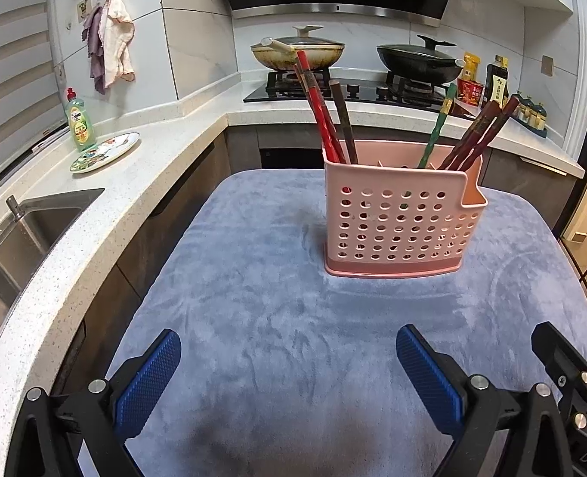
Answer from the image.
<question>Tell me whether pixel (295, 138) is closer to the camera than pixel (358, 444).</question>
<answer>No</answer>
<question>Give me the depth of pixel (353, 238). Report lengths in cm. Use a full sentence.</question>
<answer>Along the camera's viewing axis, pixel (353, 238) is 27.3 cm out.</answer>
<question>Any idea how far pixel (358, 444) is from pixel (295, 138)? Report lengths in cm. Use a full sentence.</question>
<answer>A straight line from pixel (358, 444) to pixel (295, 138) would be 69.7 cm long.</answer>
<question>What's the depth of pixel (455, 213) in this frame? Report lengths in cm. Use a full sentence.</question>
<answer>The estimated depth of pixel (455, 213) from the camera is 23.8 cm.</answer>
<question>Estimate, in the real 3D scene, the distance from pixel (266, 463) to pixel (455, 213). Report lengths in cm. Tell me briefly.</question>
<answer>Straight-line distance, pixel (266, 463) to pixel (455, 213): 29.8 cm.</answer>
<question>Calculate the distance from pixel (353, 238) to pixel (419, 121). Report lengths in cm. Use a full sentence.</question>
<answer>The estimated distance from pixel (419, 121) to pixel (353, 238) is 52.5 cm.</answer>
